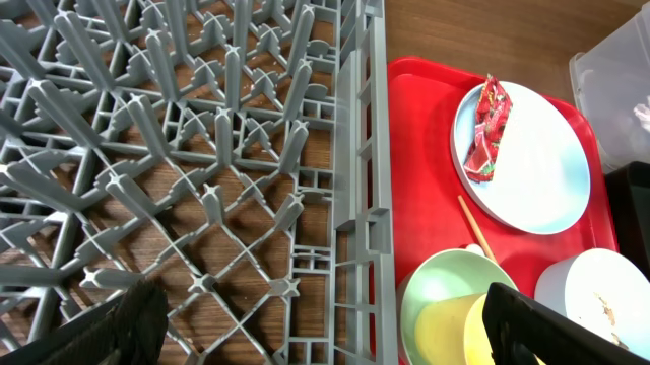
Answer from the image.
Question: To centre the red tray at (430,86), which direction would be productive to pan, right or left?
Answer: Right.

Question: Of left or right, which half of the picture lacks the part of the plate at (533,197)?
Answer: Left.

